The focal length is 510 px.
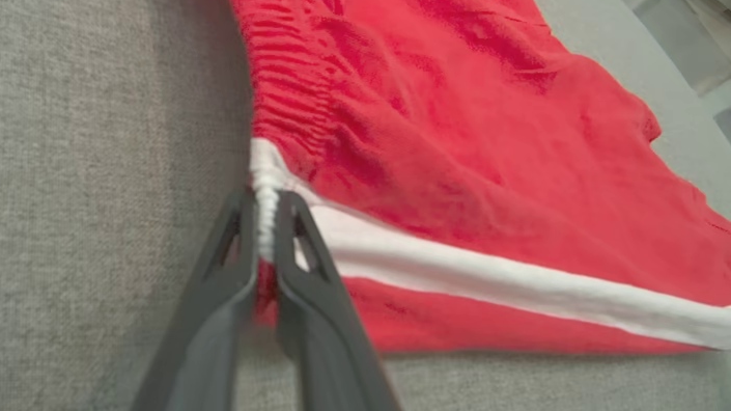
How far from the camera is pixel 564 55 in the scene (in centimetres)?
27.7

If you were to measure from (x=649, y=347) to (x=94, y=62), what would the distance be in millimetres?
233

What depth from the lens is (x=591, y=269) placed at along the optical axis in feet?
0.694

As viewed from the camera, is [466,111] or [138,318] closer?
[138,318]

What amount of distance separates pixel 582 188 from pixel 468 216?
115mm

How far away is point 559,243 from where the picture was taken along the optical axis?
19.9 cm

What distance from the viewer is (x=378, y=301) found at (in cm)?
14.0

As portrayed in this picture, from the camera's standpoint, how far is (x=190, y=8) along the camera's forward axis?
140 mm

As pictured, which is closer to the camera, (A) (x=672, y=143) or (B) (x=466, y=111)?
(B) (x=466, y=111)

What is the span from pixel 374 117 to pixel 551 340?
4.17 inches

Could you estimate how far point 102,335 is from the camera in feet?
0.310

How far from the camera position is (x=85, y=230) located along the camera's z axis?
0.321ft

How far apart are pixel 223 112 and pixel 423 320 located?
0.081 m

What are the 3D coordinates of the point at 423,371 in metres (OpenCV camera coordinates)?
(0.016, 0.047, 0.153)

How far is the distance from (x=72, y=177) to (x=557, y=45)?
25.9 cm

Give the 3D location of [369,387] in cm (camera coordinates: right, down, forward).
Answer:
(0.0, 2.3, 6.6)

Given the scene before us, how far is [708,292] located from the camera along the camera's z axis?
0.283 metres

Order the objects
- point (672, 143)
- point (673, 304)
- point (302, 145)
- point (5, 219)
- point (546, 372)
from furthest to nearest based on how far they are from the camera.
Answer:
1. point (672, 143)
2. point (673, 304)
3. point (546, 372)
4. point (302, 145)
5. point (5, 219)

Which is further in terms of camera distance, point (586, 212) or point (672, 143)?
point (672, 143)

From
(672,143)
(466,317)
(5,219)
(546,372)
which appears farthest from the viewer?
(672,143)

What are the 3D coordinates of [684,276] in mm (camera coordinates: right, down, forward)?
(151, 34, 280)

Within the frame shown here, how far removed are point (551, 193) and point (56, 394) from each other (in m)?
0.199

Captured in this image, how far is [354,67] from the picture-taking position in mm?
145
